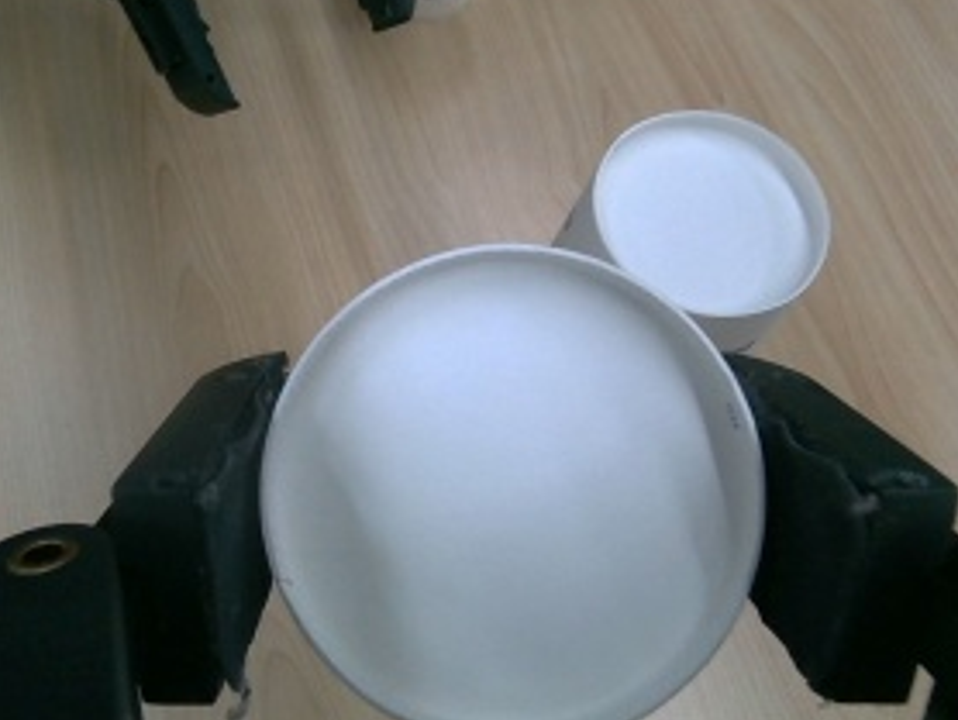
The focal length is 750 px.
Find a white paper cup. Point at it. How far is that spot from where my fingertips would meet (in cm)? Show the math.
Where the fingertips would meet: at (495, 411), depth ≈ 11.2 cm
White paper cup: at (697, 211), depth ≈ 17.1 cm
Forward = object depth − fingertip depth = 17.1 − 11.2 = 5.9 cm
Right of the fingertips ≈ 5.1 cm
Down from the fingertips ≈ -4.2 cm
Total distance = √(forward² + right² + down²) = √(5.9² + 5.1² + (-4.2)²) = 8.9 cm
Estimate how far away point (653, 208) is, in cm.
16.9
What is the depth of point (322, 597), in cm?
8.2
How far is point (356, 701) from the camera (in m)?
0.29
